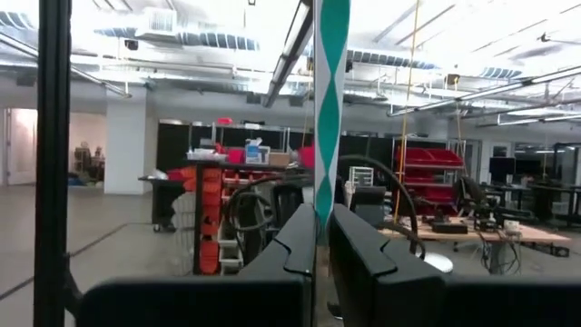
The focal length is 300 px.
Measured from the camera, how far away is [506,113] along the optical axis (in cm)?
496.1

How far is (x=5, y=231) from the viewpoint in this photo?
3.50m

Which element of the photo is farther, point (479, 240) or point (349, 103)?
point (349, 103)

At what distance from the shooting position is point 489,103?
16.244ft

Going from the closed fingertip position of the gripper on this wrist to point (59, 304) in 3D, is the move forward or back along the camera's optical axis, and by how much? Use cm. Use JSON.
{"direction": "forward", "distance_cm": 40.2}

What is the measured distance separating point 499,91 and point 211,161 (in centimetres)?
467.8

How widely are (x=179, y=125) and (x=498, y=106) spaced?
5.33 m

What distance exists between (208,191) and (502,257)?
2517 mm

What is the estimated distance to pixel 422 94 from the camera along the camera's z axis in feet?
16.03

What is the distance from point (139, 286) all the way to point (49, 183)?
0.61m

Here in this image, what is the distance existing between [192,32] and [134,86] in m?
2.16

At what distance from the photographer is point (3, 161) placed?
4508 mm

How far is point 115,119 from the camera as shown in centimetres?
505.1

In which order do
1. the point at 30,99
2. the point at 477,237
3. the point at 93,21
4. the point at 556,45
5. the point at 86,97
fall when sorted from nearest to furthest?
1. the point at 477,237
2. the point at 93,21
3. the point at 556,45
4. the point at 30,99
5. the point at 86,97

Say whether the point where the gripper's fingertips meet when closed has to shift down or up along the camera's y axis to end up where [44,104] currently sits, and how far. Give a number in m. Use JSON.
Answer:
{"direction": "up", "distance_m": 0.122}

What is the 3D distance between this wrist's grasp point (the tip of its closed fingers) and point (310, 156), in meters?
2.17

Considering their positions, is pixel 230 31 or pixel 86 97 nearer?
pixel 230 31

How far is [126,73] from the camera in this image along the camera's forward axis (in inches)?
184.81

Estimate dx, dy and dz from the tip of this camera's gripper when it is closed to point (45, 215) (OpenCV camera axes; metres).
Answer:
(-0.433, 0.068, 0.389)

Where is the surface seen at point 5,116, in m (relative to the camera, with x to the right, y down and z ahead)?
(-4.378, -0.746, 4.454)

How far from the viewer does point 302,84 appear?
4.93 meters

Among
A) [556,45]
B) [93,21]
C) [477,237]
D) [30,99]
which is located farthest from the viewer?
[30,99]

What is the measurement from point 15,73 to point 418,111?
6.41m

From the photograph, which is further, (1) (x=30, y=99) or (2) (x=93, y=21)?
(1) (x=30, y=99)

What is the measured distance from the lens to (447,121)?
5.06m

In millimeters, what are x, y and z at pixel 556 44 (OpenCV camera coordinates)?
(3520, -1607, 3886)

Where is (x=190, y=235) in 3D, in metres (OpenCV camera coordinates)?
(-0.908, 0.626, 2.613)
